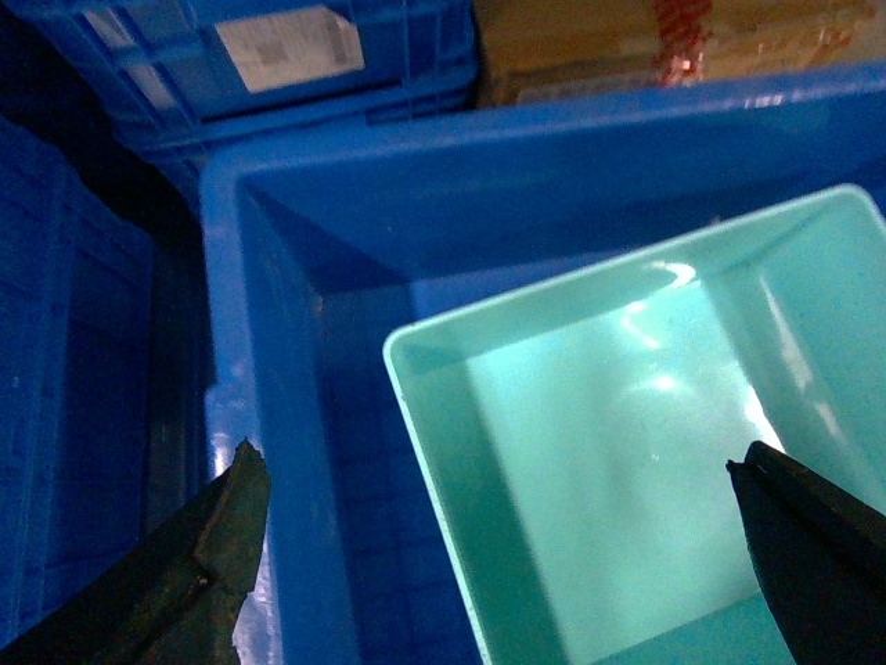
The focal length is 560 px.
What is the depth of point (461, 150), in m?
0.276
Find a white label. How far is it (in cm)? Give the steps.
Position in the image: (288, 46)
Edge pixels: (231, 59), (357, 34)
Apparent size = sqrt((357 - 231)^2 + (59 - 34)^2) = 128 px
Real size ≈ 9.3 cm
Distance = focal length * real size / apparent size = 560 * 9.3 / 128 = 40.7 cm
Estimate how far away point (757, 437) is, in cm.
41.2
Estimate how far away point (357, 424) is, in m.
0.399
